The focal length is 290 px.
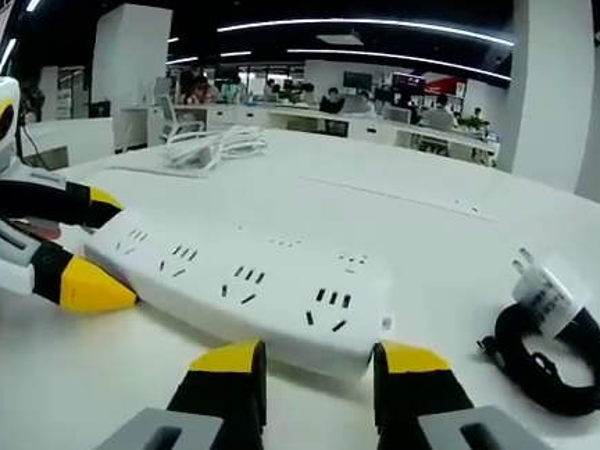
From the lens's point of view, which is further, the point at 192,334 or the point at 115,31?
the point at 115,31

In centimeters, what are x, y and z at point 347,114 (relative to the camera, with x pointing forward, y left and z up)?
(281.7, -48.0, 112.9)

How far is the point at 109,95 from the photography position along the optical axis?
11.505 feet

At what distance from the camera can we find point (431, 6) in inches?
113.67

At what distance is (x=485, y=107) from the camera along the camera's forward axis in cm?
409.6

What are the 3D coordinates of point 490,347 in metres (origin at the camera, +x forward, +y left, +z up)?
(0.128, -0.106, -0.071)

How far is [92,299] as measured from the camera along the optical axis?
132 millimetres

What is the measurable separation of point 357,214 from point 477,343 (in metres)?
0.213

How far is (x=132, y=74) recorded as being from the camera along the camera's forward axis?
11.625 ft

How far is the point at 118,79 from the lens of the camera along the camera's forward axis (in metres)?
3.416

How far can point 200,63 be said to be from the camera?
4915 millimetres

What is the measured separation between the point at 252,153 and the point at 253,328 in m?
0.512

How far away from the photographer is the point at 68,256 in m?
0.134

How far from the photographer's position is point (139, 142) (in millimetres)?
3997

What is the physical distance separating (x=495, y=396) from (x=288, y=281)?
129mm

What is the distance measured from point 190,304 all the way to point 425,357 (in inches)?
4.27

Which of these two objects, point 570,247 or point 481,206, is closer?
point 570,247

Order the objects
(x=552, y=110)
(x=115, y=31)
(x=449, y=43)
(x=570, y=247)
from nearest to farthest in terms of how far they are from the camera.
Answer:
(x=570, y=247), (x=552, y=110), (x=115, y=31), (x=449, y=43)

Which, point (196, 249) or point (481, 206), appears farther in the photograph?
point (481, 206)

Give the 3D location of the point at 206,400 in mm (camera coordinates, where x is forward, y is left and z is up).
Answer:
(69, 27, -50)

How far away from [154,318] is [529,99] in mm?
2694

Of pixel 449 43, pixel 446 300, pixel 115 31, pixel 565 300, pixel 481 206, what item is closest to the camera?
pixel 565 300

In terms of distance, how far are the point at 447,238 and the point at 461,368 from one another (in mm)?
185
